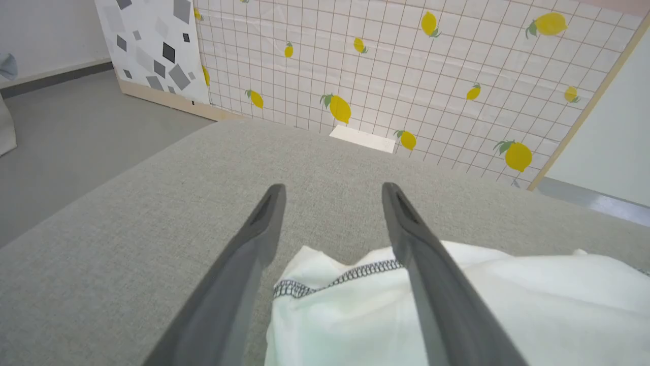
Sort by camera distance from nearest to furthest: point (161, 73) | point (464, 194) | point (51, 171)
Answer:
point (464, 194)
point (51, 171)
point (161, 73)

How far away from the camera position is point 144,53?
1060mm

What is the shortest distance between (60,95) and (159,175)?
1.53 meters

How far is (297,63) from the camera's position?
0.87 m

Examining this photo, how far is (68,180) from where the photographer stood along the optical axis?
789 mm

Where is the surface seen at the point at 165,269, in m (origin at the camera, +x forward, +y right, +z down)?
(0.193, -0.122, 0.075)

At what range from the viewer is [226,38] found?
35.60 inches

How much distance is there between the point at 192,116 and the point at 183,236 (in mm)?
1118

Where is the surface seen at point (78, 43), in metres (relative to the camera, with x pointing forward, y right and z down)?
(1.327, -1.354, -0.724)

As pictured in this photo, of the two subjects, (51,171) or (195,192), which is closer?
(195,192)

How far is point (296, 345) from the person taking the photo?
15.1 centimetres

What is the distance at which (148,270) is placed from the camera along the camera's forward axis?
0.627 feet

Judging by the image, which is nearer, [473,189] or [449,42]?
[473,189]

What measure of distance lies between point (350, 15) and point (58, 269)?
2.709 feet

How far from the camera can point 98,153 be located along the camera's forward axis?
904 mm

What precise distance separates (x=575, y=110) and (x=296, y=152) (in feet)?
2.67

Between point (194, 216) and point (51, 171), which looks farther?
point (51, 171)

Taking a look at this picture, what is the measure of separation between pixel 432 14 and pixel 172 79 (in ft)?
3.43

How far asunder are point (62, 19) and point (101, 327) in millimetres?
1844

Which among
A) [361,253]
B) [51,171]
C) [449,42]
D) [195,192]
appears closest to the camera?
[361,253]

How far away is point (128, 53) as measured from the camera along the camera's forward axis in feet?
3.58

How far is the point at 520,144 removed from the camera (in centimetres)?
75.8

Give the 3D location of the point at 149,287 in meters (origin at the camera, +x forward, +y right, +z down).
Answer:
(0.180, -0.127, 0.084)
